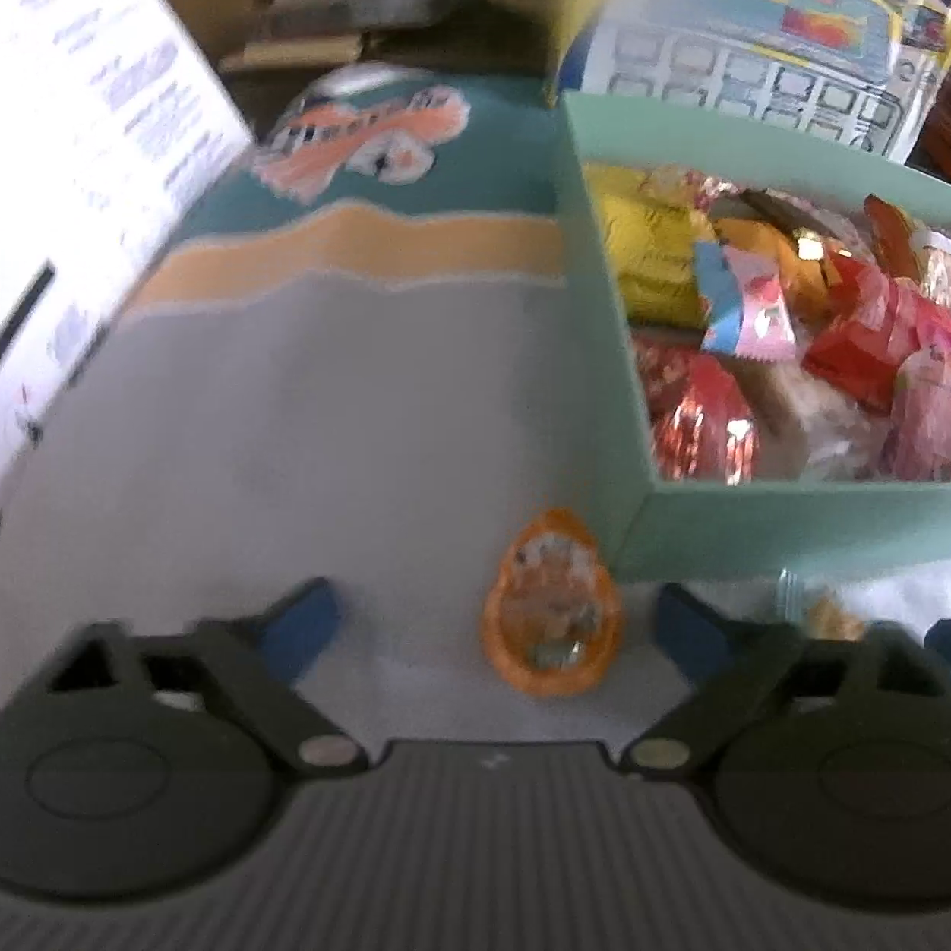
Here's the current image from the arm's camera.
(1) Assuming x increases rightward, does the mint green box @ (658, 531) have a larger x-coordinate than the image's centre pixel?
Solution: yes
(2) Would a small pan to the right move the mint green box @ (658, 531) closer to the edge of the picture?
Solution: no
